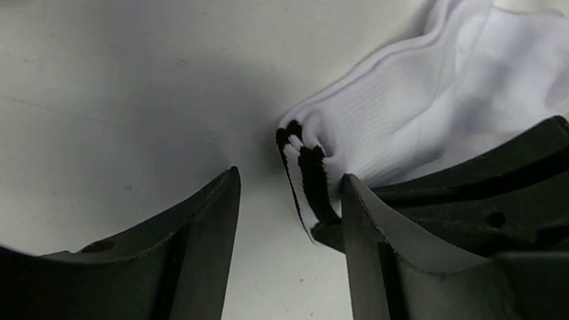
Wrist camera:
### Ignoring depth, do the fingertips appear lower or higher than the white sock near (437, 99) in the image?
lower

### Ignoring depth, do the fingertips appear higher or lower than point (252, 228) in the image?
higher

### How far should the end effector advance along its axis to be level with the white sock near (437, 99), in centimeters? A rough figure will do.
7 cm

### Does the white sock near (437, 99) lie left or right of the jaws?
right

